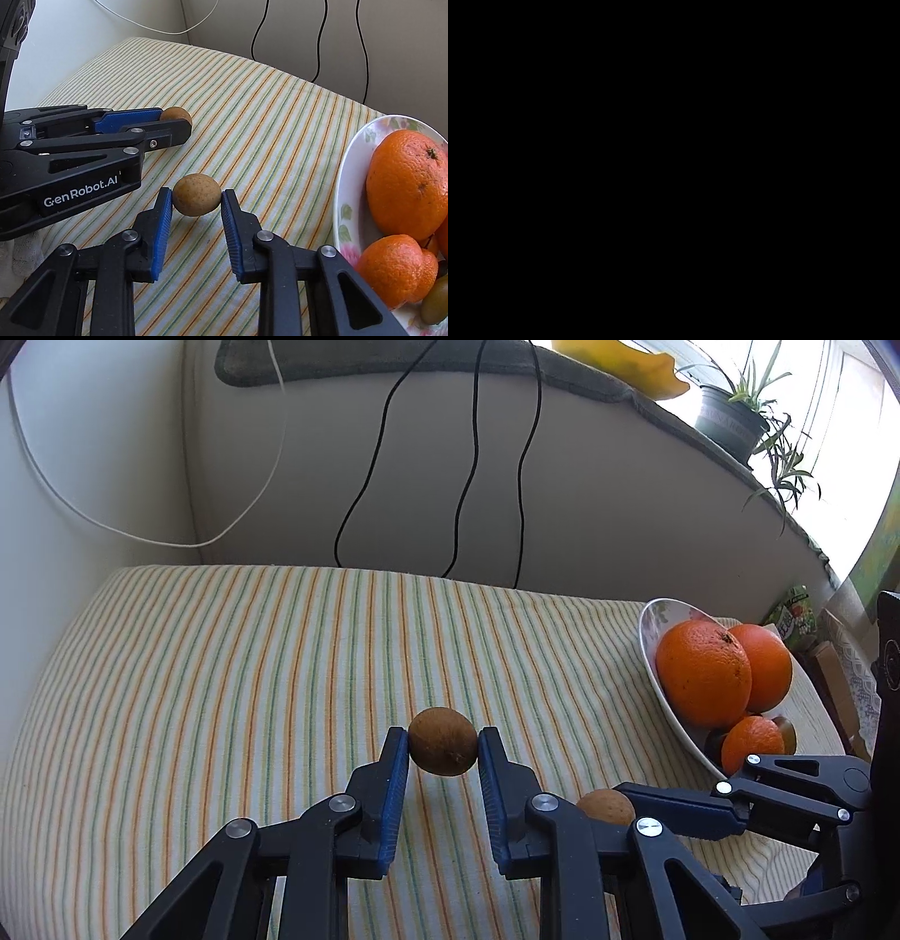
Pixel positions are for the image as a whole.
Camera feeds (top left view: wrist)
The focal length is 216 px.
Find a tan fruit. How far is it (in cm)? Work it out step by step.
Position in the image: (197, 195)
Edges: (172, 195), (221, 195)
Span in the image = 221 - 172 = 49 px
Real span: about 2.7 cm
Distance from the camera = focal length * real span / span in the image = 216 * 2.7 / 49 = 11.9 cm
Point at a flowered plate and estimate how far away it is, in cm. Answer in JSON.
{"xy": [343, 186], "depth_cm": 10.0}
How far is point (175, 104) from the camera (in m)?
0.211
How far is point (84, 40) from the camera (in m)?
0.301
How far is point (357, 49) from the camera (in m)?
0.250
